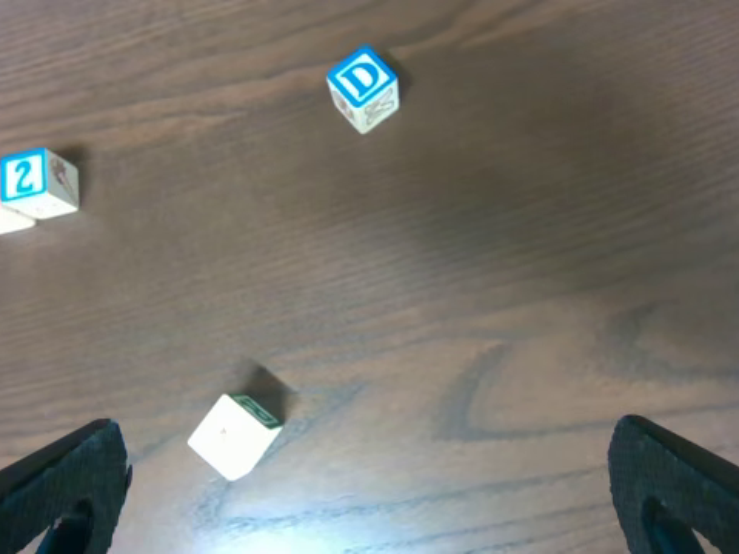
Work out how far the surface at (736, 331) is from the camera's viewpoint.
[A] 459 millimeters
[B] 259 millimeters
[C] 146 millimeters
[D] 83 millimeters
B
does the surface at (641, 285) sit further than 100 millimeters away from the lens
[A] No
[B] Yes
B
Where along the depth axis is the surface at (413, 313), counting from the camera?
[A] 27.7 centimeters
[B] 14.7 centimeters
A
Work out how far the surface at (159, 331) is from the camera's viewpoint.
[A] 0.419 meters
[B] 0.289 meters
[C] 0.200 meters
B
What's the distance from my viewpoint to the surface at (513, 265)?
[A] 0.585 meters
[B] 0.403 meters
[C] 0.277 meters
C
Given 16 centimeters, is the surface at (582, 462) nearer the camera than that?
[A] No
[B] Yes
A
